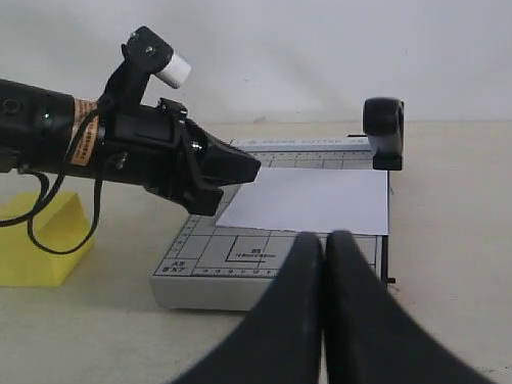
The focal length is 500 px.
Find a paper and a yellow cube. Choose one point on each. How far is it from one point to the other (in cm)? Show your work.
Paper: at (287, 199), depth ≈ 46.7 cm
Yellow cube: at (62, 225), depth ≈ 44.4 cm
Gap across the image ≈ 19.5 cm
Depth gap = 46.7 - 44.4 = 2.3 cm
Distance = sqrt(gap across the image^2 + depth gap^2) = sqrt(19.5^2 + 2.3^2) = 19.6 cm
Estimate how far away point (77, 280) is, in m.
0.45
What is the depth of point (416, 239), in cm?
46.0
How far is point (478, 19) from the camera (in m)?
0.62
